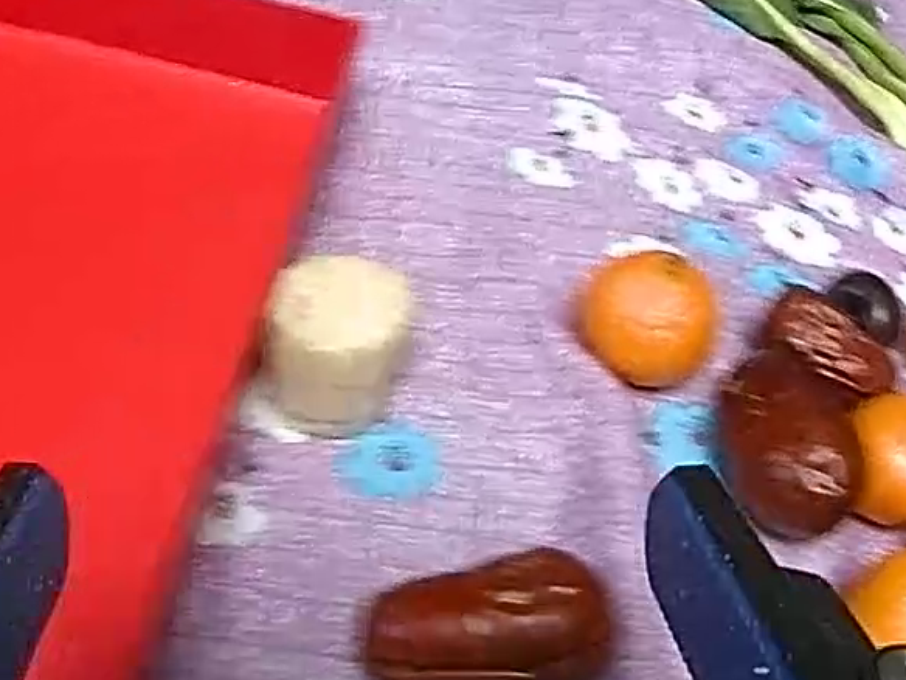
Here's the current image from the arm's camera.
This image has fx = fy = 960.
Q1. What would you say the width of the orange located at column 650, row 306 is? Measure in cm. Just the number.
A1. 3.6

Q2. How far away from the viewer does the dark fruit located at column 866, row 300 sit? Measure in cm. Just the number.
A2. 24.9

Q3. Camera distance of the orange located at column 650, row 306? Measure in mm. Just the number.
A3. 229

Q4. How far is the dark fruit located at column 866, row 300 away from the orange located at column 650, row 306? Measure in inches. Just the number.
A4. 3.0

